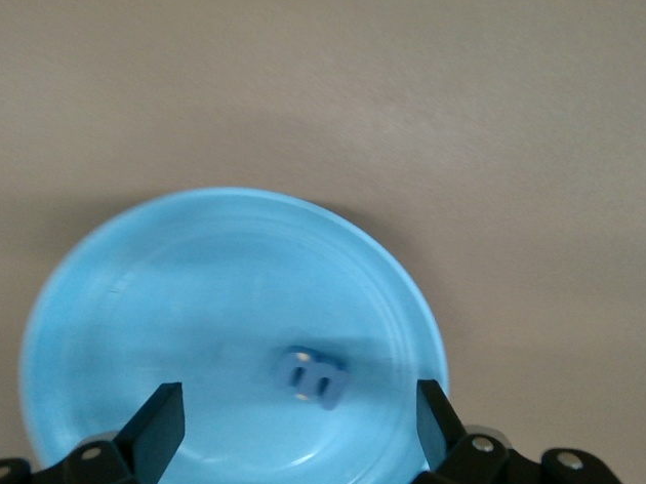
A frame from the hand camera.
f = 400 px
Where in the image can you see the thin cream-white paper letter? No thin cream-white paper letter visible.
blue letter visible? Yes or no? Yes.
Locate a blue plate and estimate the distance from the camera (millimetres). (x=201, y=264), 193 millimeters
